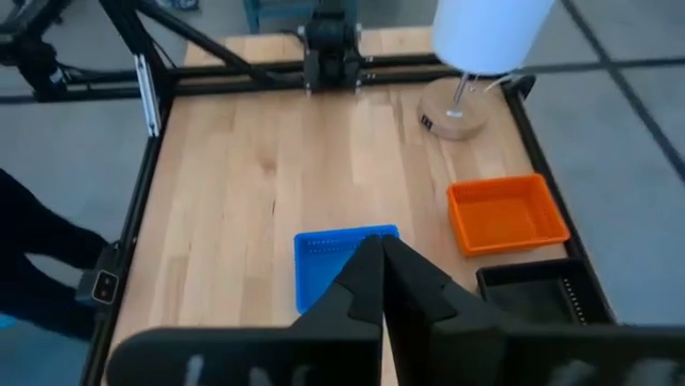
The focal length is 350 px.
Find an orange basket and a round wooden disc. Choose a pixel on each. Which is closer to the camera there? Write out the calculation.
Orange basket: pixel (505, 216), depth ≈ 59.7 cm
Round wooden disc: pixel (453, 128), depth ≈ 67.0 cm
Compare the depths: 59.7 < 67.0
Closer to the camera: orange basket
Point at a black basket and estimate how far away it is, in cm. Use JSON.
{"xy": [546, 291], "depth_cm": 53.2}
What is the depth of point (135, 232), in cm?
59.5
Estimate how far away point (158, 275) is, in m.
0.560
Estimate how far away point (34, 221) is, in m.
0.944
